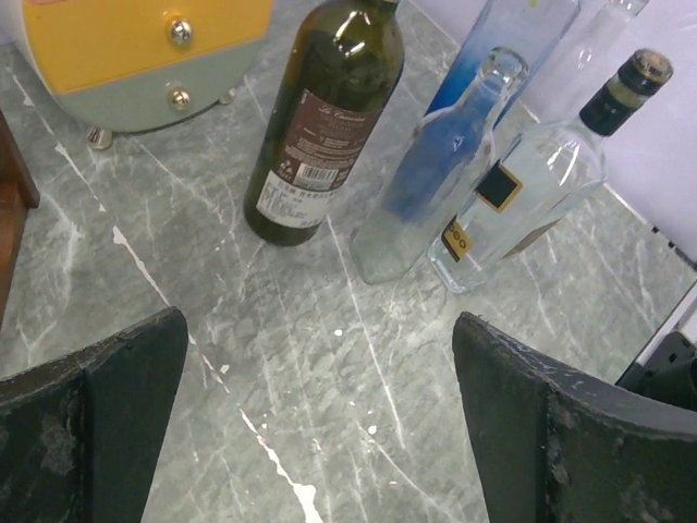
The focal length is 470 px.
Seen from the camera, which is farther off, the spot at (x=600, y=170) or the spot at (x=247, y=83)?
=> The spot at (x=247, y=83)
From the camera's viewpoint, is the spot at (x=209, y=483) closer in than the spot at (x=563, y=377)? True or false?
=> False
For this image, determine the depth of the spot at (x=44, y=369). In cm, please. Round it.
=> Around 9 cm
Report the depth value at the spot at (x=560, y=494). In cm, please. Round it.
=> Around 8 cm
